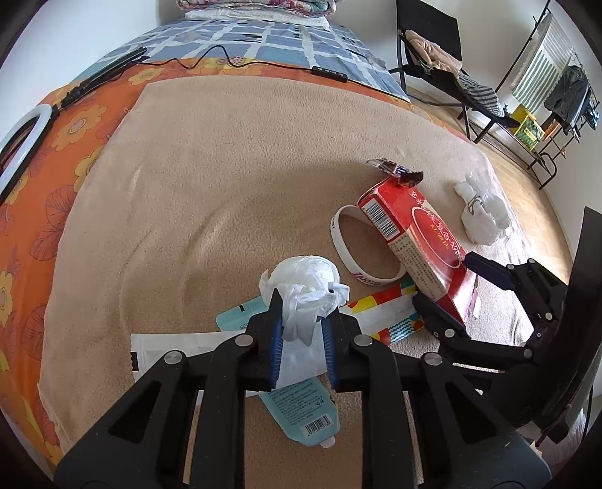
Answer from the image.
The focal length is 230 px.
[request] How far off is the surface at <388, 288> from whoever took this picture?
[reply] 16.8 cm
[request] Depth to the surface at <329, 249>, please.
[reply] 17.3 cm
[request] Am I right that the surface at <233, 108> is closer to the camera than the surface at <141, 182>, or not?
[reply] No
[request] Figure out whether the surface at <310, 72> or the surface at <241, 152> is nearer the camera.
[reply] The surface at <241, 152>
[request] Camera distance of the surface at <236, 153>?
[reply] 19.5 cm
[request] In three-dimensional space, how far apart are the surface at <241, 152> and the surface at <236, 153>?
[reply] 0.5 cm
